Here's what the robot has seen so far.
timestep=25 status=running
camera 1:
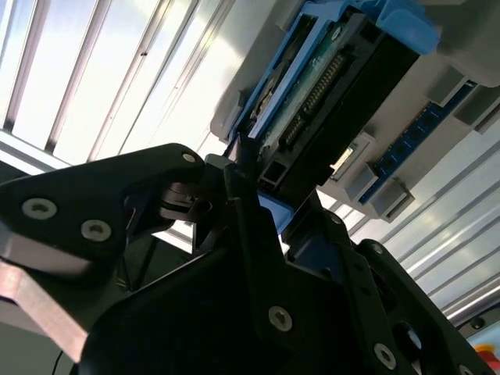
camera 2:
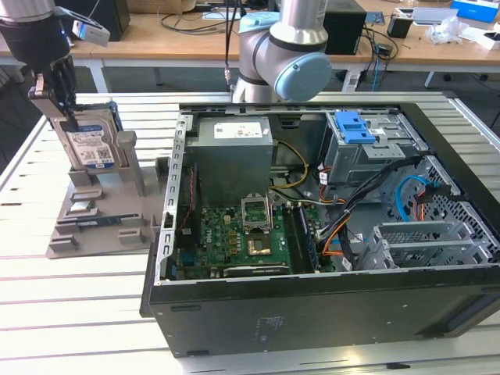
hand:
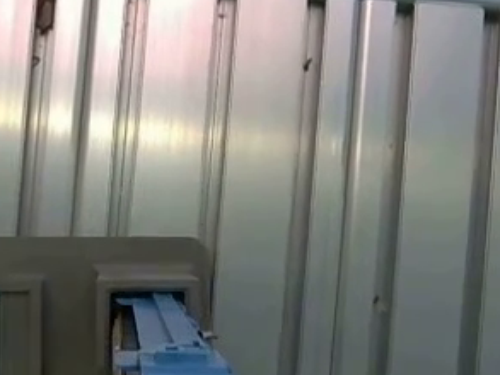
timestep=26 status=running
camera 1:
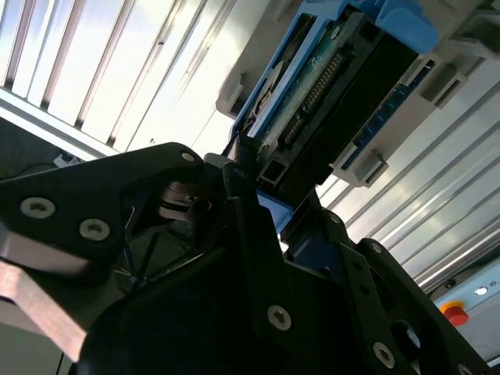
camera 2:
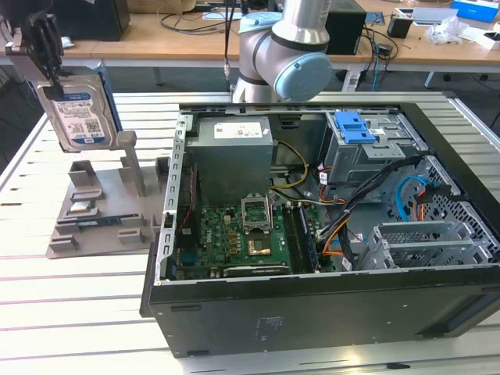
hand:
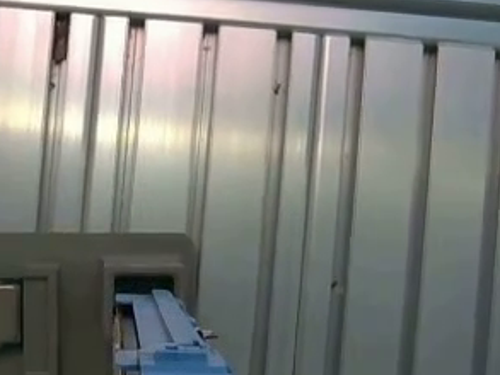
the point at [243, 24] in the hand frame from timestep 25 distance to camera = 31 cm
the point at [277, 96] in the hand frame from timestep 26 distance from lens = 38 cm
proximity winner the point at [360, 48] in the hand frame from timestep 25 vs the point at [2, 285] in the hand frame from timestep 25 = the point at [2, 285] in the hand frame from timestep 25
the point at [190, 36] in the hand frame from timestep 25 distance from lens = 30 cm
